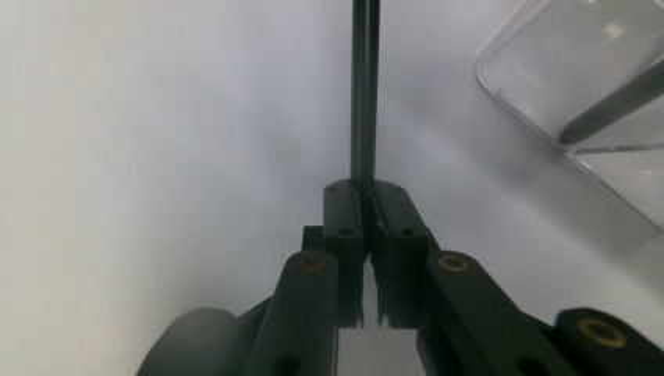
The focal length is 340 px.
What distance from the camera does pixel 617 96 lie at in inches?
3.62

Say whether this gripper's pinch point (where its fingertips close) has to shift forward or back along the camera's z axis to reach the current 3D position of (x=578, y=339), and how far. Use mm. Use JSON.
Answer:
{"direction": "back", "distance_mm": 60}

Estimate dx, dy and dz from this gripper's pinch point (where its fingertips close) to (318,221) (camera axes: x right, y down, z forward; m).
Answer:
(-0.014, 0.006, 0.015)

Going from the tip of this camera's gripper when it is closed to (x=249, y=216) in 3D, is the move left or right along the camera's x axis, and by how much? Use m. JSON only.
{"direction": "left", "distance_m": 0.040}

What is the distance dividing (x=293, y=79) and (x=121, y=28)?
0.230ft

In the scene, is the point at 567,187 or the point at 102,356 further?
the point at 102,356

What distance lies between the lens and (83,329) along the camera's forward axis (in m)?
0.14

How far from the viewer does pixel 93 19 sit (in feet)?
0.43

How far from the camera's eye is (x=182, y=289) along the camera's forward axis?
0.14 meters

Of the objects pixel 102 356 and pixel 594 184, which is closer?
pixel 594 184

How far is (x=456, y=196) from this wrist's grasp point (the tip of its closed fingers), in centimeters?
3.7

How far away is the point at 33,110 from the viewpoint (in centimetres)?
13.5

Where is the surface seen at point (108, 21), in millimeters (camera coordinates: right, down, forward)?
(-85, -64, 130)

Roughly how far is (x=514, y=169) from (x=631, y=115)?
39 mm

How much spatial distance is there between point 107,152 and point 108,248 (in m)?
0.04

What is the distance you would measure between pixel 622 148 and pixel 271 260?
127 mm

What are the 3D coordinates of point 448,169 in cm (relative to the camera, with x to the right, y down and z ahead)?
(4.2, -0.6, 12.1)

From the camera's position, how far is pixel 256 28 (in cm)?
12.4

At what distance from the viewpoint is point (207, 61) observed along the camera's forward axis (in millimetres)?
127

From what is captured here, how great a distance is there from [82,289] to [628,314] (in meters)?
0.21

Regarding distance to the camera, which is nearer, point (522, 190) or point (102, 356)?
point (522, 190)

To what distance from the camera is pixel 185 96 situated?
0.13 metres

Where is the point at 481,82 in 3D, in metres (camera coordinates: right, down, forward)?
(0.052, -0.036, 0.117)

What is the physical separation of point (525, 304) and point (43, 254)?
0.627 feet

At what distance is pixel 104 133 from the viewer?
5.25 inches
